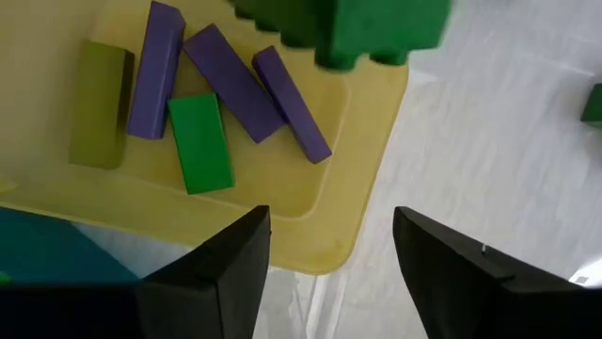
1. What is the depth value of the green brick near (200, 141)?
[a] 19 cm
[b] 9 cm
[c] 4 cm
[a]
2. How wide is the green brick near (200, 141), so I know how far to open the claw?
[a] 5 cm
[b] 3 cm
[b]
3. From end to end, how long is the green brick near (200, 141)?
[a] 3 cm
[b] 6 cm
[b]
